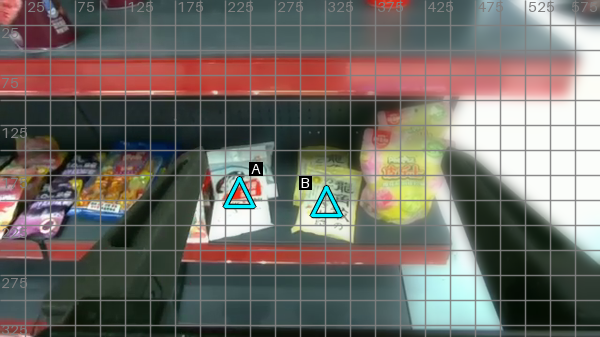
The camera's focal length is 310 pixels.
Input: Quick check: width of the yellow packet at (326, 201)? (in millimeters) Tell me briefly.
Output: 121 mm or so.
